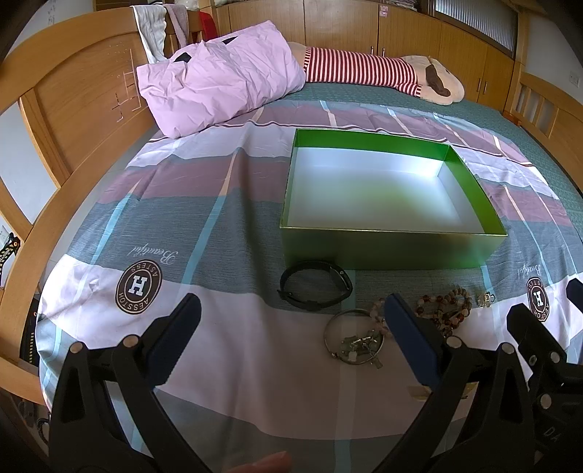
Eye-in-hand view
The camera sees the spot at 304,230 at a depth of 0.217m.
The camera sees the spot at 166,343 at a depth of 0.069m.
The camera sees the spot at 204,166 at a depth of 0.402m.
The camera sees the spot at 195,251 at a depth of 0.274m.
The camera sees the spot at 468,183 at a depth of 0.258m.
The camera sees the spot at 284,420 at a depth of 0.148m.
